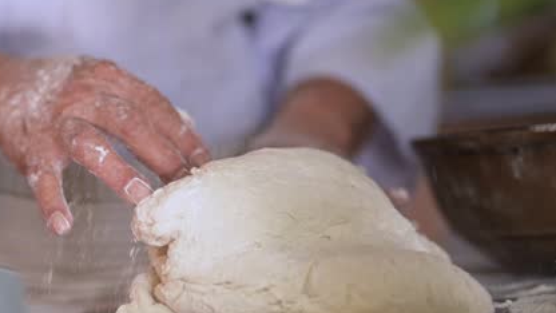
| the raw bread dough range from camera (inches) | 41.3 |
